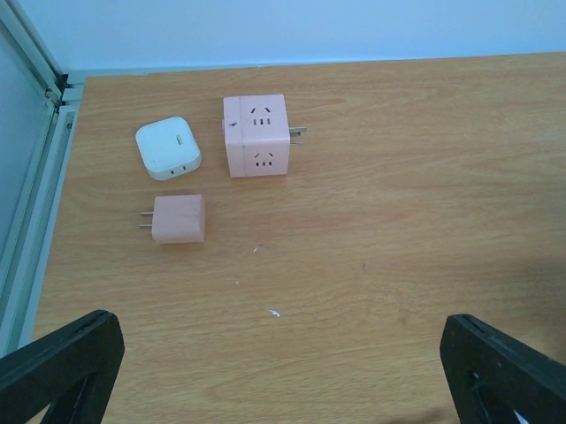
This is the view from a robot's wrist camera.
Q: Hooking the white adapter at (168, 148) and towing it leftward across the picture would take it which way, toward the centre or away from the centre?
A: Away from the centre.
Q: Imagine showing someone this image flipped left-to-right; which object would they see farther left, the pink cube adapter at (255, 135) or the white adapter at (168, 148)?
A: The pink cube adapter.
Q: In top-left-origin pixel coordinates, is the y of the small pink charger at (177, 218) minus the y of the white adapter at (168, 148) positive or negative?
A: Positive.
